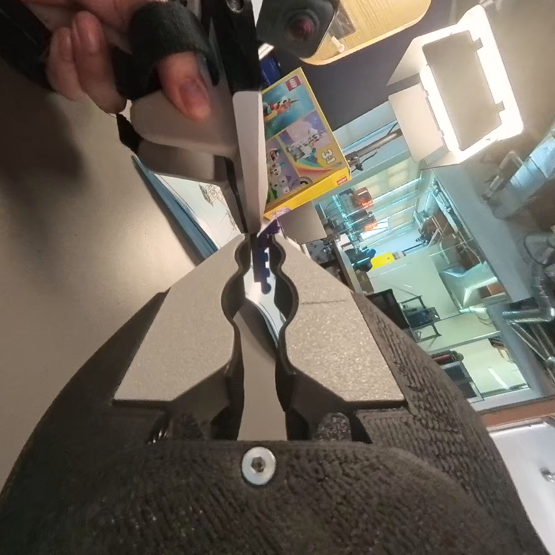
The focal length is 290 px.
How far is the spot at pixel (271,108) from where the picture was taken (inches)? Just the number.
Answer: 17.7
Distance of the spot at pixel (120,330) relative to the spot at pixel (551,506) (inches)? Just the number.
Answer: 319.4
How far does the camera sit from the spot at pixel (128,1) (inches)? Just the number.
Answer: 4.5
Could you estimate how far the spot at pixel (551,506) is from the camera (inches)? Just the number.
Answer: 215.6
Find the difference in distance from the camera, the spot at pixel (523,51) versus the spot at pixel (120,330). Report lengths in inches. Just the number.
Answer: 117.2
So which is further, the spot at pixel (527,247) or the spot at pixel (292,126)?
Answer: spot at pixel (527,247)
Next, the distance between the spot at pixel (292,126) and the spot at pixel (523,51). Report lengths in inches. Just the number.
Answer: 165.3
